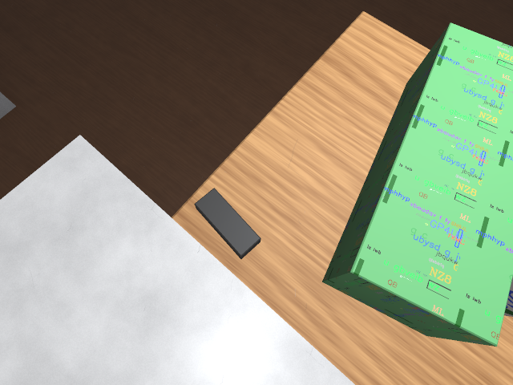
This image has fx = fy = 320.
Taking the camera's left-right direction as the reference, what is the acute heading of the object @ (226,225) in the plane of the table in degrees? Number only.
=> 48
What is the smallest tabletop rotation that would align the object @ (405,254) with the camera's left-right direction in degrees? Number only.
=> 63
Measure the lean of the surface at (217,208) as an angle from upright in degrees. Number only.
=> 90
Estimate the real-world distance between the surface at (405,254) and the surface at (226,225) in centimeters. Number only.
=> 12.8
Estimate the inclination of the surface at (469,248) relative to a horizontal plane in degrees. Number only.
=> 0
